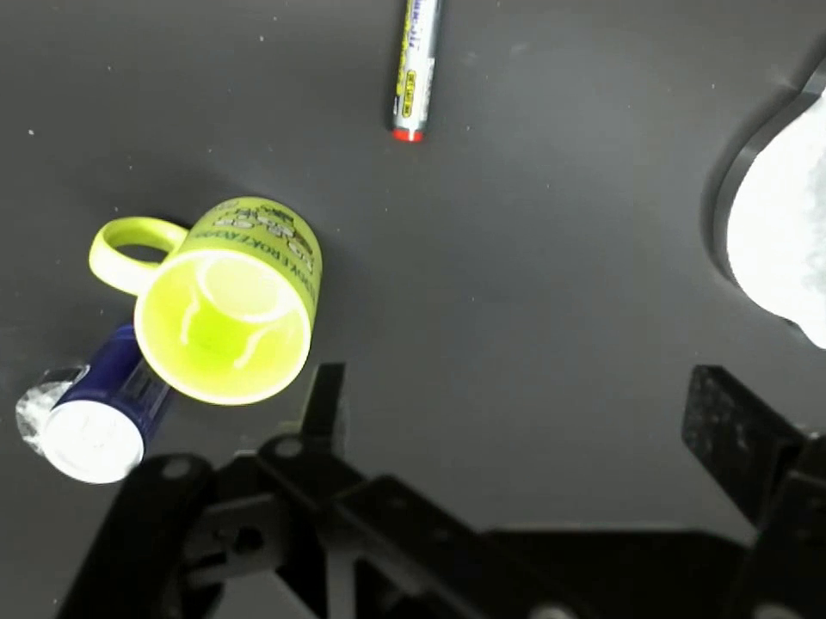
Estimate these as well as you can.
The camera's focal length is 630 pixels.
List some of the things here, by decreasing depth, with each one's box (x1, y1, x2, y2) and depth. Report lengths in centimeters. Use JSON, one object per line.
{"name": "yellow-green mug", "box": [89, 197, 322, 405], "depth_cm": 36.7}
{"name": "dark blue can", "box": [40, 324, 171, 483], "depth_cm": 32.5}

